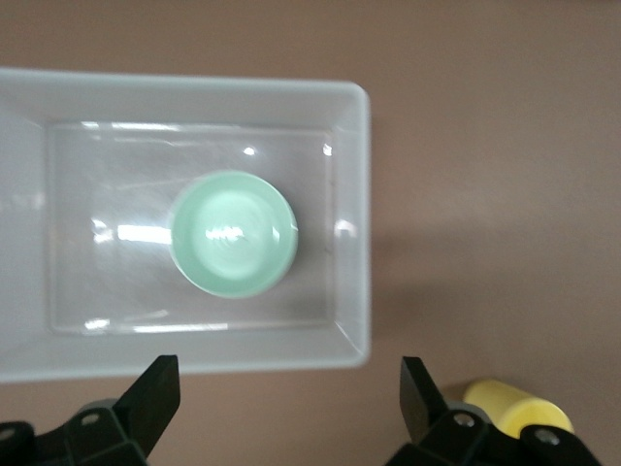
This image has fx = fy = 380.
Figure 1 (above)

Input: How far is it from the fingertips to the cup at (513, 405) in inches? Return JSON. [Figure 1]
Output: {"estimate_in": 11.4}
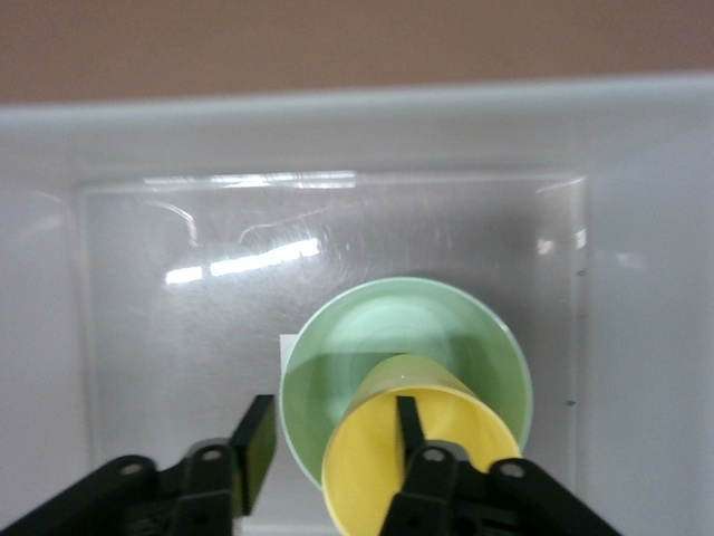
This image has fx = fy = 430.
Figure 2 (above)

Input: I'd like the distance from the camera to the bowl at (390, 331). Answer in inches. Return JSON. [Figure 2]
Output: {"estimate_in": 9.7}
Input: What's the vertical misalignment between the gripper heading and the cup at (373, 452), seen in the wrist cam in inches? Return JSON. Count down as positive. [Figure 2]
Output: {"down_in": 0.9}
